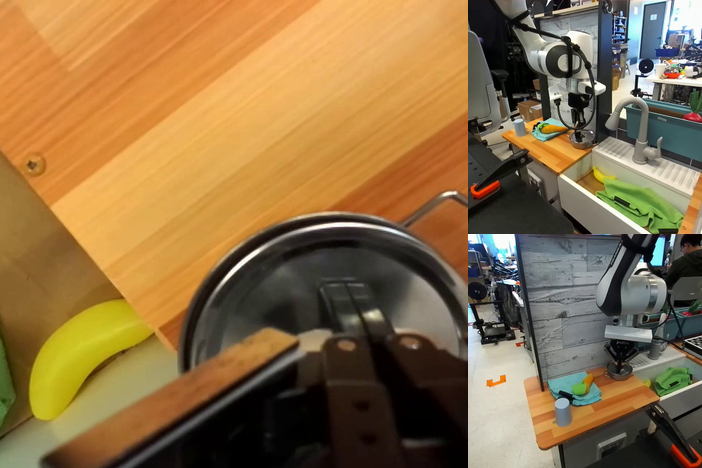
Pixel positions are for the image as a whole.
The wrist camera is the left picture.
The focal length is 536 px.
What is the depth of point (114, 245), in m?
0.20
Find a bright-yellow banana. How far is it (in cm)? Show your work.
Location: (86, 358)
Endpoints: (55, 330), (93, 372)
Apparent size = sqrt((93 - 55)^2 + (372 - 330)^2) = 57 px
Actual size: about 3.1 cm
Depth = focal length * actual size / apparent size = 536 * 3.1 / 57 = 29.2 cm
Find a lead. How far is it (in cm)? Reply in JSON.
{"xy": [269, 285], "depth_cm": 17.4}
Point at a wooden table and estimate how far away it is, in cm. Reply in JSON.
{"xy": [234, 132], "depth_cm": 18.8}
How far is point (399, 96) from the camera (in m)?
0.19
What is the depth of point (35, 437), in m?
0.29
